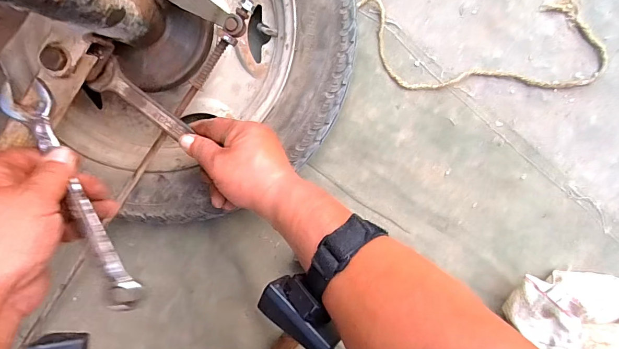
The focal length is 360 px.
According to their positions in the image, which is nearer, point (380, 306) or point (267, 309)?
point (380, 306)

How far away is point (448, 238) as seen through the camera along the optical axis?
0.462 metres

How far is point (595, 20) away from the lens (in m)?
0.434

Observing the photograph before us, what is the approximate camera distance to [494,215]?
1.492 feet

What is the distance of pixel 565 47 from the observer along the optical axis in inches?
17.33

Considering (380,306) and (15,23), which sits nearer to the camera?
(380,306)

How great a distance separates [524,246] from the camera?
0.451 meters

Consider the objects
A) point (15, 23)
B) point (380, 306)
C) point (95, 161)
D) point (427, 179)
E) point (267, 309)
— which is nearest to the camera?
point (380, 306)

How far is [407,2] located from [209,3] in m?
0.243

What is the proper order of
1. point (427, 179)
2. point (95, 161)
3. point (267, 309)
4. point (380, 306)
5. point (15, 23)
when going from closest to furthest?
point (380, 306) → point (267, 309) → point (15, 23) → point (95, 161) → point (427, 179)

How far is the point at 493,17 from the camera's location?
0.445 meters

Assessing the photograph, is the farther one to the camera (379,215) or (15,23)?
(379,215)

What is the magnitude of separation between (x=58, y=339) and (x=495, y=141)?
0.471 meters

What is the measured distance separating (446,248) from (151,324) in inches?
15.89

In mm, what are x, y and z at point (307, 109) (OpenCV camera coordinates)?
(-2, -70, 388)

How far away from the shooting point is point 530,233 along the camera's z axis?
1.480 ft

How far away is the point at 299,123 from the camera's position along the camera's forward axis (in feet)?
1.282

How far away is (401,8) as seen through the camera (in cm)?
44.2

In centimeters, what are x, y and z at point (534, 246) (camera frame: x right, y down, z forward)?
(28.9, 9.2, 45.0)

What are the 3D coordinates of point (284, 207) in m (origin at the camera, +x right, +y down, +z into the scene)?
(-0.020, 0.027, 0.296)

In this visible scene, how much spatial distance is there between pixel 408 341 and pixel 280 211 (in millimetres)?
140

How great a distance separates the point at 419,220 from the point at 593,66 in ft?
0.950

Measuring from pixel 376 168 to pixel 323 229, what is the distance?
21.1 centimetres
